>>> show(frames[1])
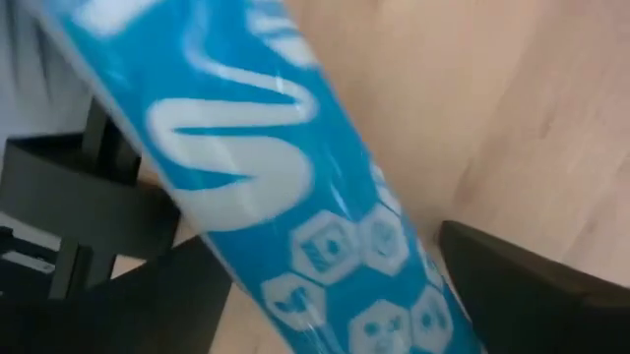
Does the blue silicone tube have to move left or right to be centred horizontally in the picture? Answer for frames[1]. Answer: Right
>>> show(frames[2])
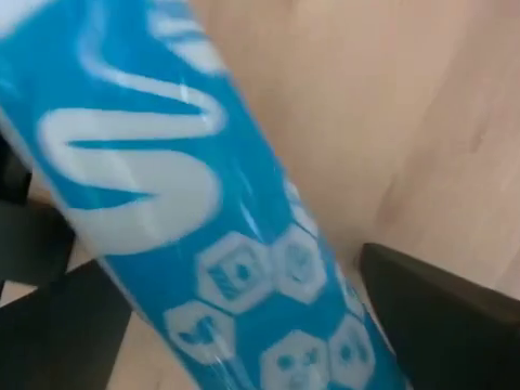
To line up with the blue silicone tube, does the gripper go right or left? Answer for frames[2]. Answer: Left
